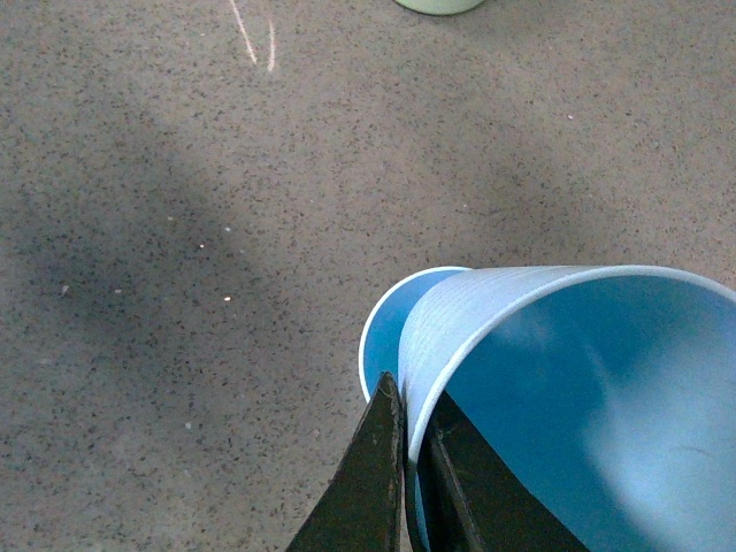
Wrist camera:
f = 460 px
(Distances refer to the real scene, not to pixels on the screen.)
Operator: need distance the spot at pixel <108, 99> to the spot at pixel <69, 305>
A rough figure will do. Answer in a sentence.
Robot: The distance from the spot at pixel <108, 99> to the spot at pixel <69, 305> is 13 centimeters.
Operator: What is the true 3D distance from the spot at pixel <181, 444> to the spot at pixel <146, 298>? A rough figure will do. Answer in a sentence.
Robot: Measured point to point, the spot at pixel <181, 444> and the spot at pixel <146, 298> are 8 centimeters apart.
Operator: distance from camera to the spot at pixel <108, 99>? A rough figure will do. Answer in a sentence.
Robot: The camera is separated from the spot at pixel <108, 99> by 28 centimeters.
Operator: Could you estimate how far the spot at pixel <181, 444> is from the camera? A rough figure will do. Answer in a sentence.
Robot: The depth at the spot at pixel <181, 444> is 23 centimeters.
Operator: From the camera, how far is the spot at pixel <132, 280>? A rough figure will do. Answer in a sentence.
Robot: Along the camera's viewing axis, the spot at pixel <132, 280> is 25 centimeters out.
